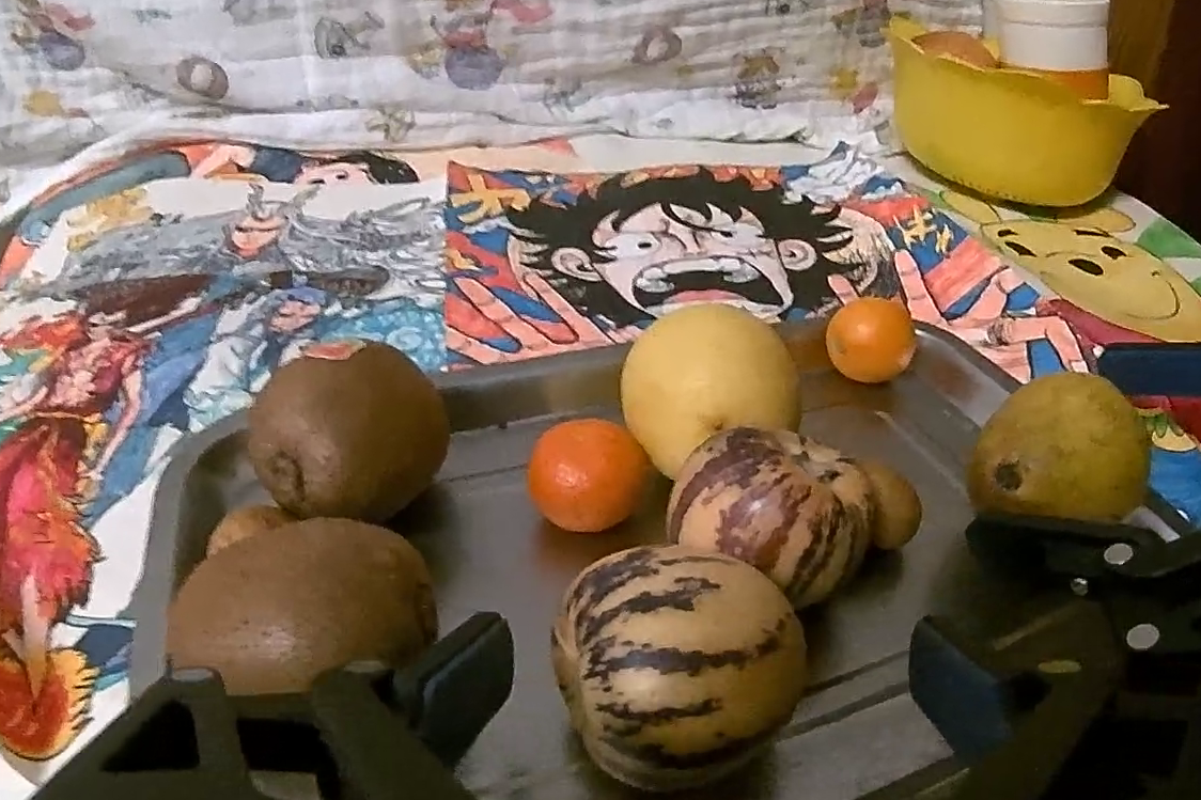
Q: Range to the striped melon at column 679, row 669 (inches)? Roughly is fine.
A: 5
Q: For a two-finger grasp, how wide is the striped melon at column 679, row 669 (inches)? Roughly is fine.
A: 2
